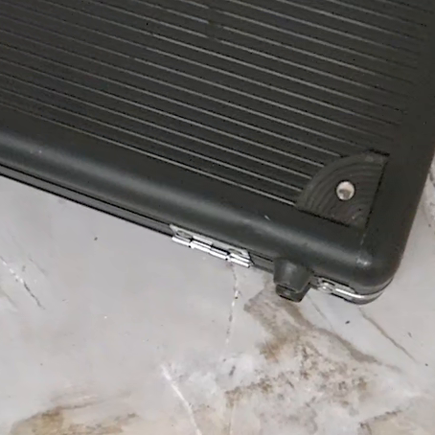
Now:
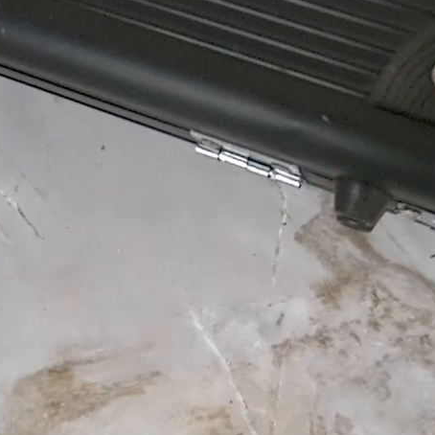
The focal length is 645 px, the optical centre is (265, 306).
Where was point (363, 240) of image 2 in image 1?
[295, 309]
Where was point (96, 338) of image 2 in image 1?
[83, 387]
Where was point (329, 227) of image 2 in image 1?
[270, 300]
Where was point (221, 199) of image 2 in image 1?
[188, 278]
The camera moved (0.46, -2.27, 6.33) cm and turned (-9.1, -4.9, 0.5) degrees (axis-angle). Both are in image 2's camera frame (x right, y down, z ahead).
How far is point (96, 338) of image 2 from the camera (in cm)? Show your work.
Same point in image 1: (83, 387)
Lens distortion: small, but non-square pixels can throw off triangulation
Estimated depth ≈ 22.9 cm
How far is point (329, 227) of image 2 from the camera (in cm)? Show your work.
Same point in image 1: (270, 300)
Lens distortion: small, but non-square pixels can throw off triangulation
Estimated depth ≈ 21.2 cm
